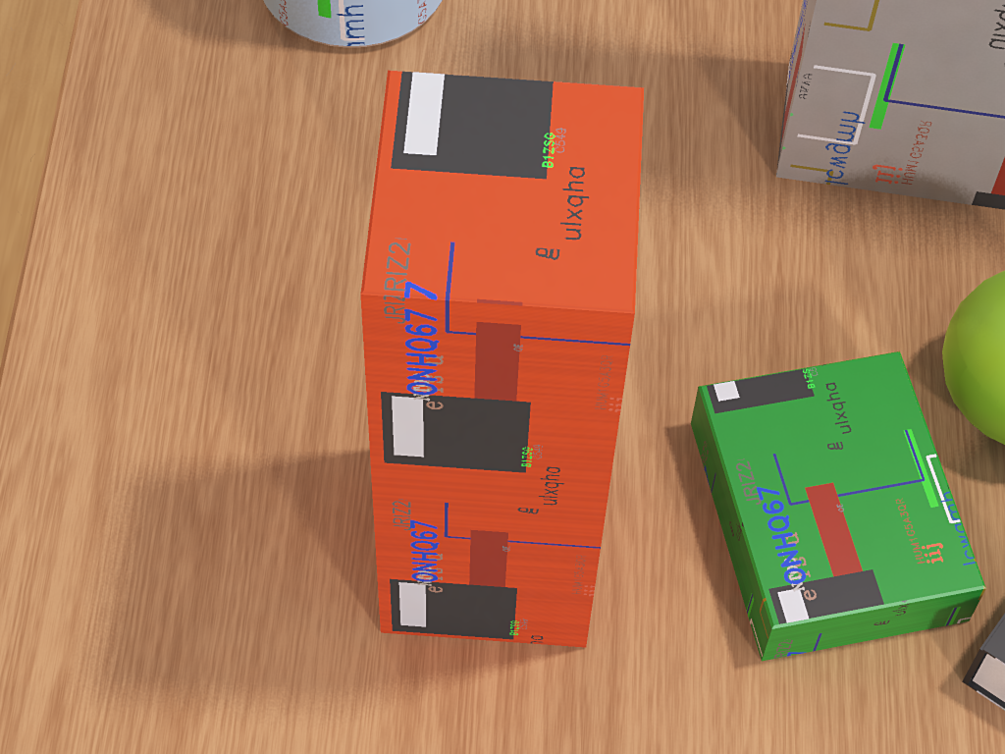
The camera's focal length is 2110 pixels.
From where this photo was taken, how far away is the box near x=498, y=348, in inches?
It's roughly 20.6 in from the lens.

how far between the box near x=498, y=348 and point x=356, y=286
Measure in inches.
That's roughly 9.0 in.

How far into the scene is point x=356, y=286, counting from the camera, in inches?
29.3 in, roughly.

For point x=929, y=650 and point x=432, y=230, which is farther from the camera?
Point x=929, y=650 is further away.

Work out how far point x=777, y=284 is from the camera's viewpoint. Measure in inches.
About 29.5 in from the camera.

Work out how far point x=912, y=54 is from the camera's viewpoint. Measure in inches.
27.8 in or so.

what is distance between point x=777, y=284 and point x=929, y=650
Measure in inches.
5.7 in or so.

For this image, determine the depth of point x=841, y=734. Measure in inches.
It's roughly 26.1 in from the lens.

